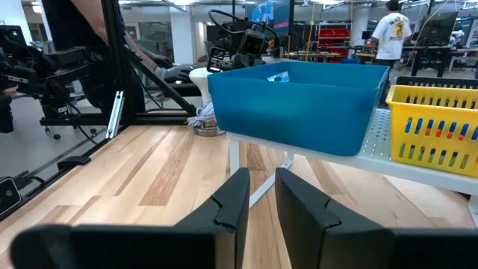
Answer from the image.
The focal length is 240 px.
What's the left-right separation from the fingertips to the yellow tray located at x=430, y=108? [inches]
right 5.6 in
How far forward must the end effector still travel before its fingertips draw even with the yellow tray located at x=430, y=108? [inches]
3.6 in
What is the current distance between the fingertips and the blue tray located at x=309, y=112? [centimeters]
14.5 cm
